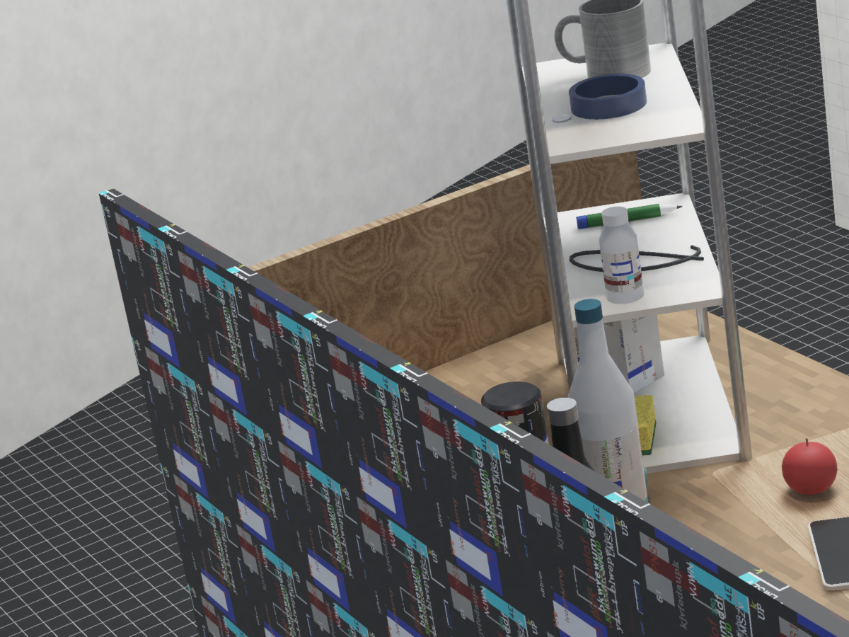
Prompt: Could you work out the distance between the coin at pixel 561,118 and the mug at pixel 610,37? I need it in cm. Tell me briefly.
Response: As the crow flies, the coin at pixel 561,118 to the mug at pixel 610,37 is 14cm.

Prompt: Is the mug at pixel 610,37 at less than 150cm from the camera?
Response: no

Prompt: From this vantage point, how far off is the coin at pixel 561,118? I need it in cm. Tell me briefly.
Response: In camera coordinates, the coin at pixel 561,118 has a depth of 273cm.

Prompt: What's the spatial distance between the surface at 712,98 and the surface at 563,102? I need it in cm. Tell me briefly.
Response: distance from the surface at 712,98 to the surface at 563,102 is roughly 24cm

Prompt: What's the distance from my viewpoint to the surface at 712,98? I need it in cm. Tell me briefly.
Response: The camera is separated from the surface at 712,98 by 260cm.

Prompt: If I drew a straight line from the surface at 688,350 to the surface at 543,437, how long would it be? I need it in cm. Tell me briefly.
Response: A straight line from the surface at 688,350 to the surface at 543,437 would be 35cm long.

